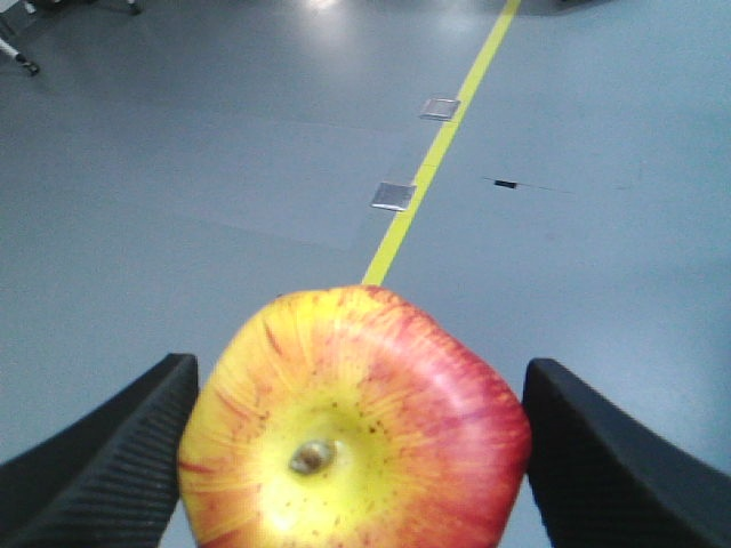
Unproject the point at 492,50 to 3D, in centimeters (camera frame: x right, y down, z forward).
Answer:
(49.6, -79.0, 218.2)

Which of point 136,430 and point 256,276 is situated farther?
point 256,276

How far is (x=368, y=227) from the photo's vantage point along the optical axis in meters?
1.694

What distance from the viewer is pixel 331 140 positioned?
2.007m

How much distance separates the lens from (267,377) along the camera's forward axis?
0.376 feet

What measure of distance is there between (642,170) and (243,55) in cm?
175.9

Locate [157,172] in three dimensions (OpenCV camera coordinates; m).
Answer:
(-0.762, -0.305, 2.087)

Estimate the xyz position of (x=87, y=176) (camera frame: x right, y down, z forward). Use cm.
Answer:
(-105.1, -30.1, 216.0)

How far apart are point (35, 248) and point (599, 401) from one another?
85.40 inches

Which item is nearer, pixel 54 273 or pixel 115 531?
pixel 115 531

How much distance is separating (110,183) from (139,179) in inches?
4.72

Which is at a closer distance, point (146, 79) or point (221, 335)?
point (221, 335)

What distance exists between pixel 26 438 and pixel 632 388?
1.458 metres

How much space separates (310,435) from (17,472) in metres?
0.050

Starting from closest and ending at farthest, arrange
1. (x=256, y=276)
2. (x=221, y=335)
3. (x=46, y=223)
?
(x=221, y=335) < (x=256, y=276) < (x=46, y=223)

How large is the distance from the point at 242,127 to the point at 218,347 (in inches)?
39.54

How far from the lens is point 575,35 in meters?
2.134

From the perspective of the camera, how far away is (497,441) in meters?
0.110

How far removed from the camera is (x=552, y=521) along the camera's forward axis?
117 millimetres

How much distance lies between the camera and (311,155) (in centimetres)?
197.7

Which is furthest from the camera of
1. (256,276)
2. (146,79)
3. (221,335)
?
(146,79)

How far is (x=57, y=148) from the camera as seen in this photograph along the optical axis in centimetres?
233.1

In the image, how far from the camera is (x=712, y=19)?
2.025 meters
